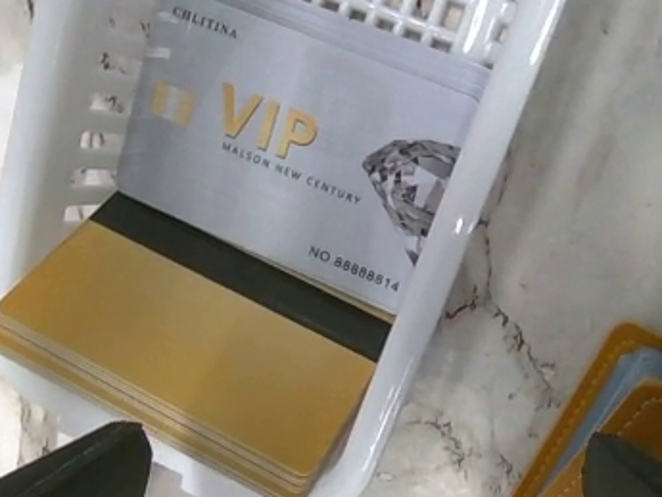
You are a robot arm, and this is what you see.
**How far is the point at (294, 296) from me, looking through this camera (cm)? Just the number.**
19.4

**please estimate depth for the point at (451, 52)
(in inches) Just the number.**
7.4

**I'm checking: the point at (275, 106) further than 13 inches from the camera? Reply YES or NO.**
NO.

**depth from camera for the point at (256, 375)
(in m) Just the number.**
0.177

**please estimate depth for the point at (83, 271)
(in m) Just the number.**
0.192

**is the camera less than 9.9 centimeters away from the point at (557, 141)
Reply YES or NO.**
NO.

